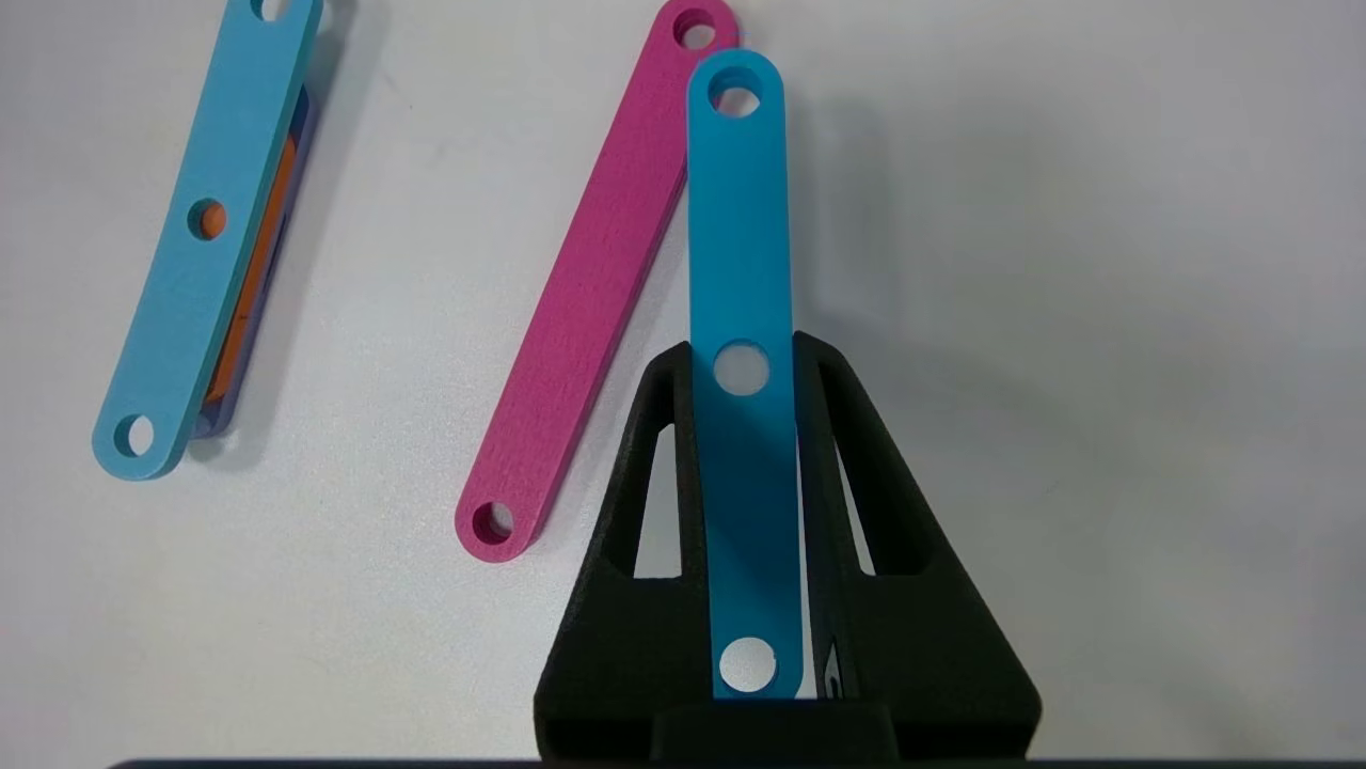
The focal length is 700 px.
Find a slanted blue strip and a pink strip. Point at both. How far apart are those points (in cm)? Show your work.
Slanted blue strip: at (263, 49), depth ~ 15.0 cm
Pink strip: at (633, 190), depth ~ 14.5 cm
Gap in the image plane ~ 8.8 cm
Depth gap = 15.0 - 14.5 = 0.5 cm
Distance = sqrt(gap in the image plane**2 + depth gap**2) = sqrt(8.8**2 + 0.5**2) = 8.8 cm
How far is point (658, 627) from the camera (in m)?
0.081
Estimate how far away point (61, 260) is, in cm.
16.9
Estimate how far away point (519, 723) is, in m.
0.152
